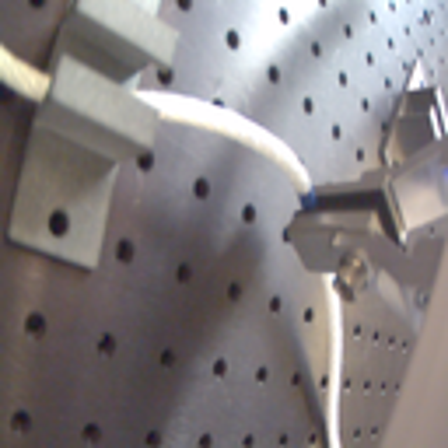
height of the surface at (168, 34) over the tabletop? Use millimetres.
28 millimetres
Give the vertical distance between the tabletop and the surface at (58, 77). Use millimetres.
29 millimetres
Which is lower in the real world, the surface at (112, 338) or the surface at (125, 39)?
The surface at (112, 338)
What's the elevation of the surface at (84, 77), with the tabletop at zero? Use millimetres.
28 millimetres
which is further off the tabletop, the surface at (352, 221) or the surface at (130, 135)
The surface at (352, 221)
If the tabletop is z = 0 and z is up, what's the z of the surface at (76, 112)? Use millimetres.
27 millimetres
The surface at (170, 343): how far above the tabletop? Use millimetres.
0 millimetres
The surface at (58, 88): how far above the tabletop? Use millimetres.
29 millimetres
